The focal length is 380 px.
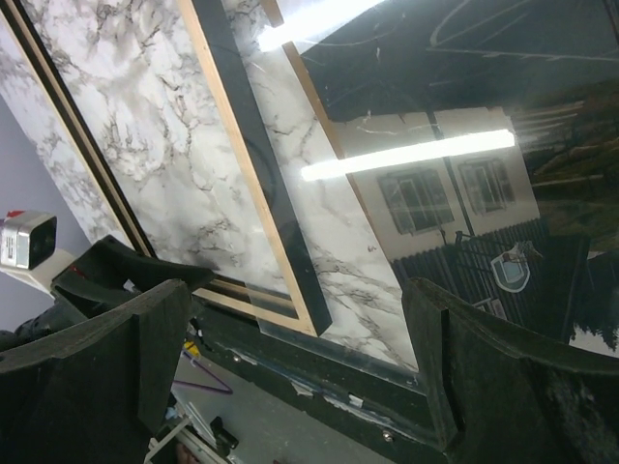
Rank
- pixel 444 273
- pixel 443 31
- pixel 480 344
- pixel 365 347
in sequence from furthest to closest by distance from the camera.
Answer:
pixel 365 347, pixel 444 273, pixel 443 31, pixel 480 344

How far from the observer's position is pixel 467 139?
6.59 inches

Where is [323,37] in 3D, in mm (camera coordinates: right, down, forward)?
(6, -98, 187)

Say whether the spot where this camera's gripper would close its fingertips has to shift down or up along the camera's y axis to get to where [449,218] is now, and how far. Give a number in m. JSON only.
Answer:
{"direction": "up", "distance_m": 0.027}

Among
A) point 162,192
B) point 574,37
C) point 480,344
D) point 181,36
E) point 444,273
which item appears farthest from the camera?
point 162,192

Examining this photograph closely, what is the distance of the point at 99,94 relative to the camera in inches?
15.32

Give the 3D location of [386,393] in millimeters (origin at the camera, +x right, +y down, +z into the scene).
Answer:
(64, 138, 327)

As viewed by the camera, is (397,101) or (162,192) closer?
(397,101)

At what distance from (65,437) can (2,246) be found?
12.91 inches

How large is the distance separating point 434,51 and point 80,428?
0.566ft

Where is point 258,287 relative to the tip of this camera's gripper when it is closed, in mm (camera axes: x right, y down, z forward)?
(-46, 33, 226)

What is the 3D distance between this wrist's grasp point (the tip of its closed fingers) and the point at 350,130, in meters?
0.098

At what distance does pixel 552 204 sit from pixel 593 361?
4.43 inches

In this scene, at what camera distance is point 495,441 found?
3.03 inches

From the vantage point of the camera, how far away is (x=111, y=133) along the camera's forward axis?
1.378 ft

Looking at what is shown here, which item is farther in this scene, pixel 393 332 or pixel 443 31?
pixel 393 332

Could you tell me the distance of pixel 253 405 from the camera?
0.581 meters

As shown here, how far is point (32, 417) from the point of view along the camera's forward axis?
0.212ft

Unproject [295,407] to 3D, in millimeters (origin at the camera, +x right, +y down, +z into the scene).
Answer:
(-21, 216, 470)

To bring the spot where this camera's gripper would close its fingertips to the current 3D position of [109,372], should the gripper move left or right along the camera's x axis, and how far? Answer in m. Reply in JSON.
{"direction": "left", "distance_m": 0.041}

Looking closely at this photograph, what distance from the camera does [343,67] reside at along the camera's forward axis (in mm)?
189

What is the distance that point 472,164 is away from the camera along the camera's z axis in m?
0.172

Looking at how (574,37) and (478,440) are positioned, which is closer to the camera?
(478,440)

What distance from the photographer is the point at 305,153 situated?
0.794 feet

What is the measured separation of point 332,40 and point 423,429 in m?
0.300

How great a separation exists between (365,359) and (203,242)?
0.207 metres

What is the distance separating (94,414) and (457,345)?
0.086 metres
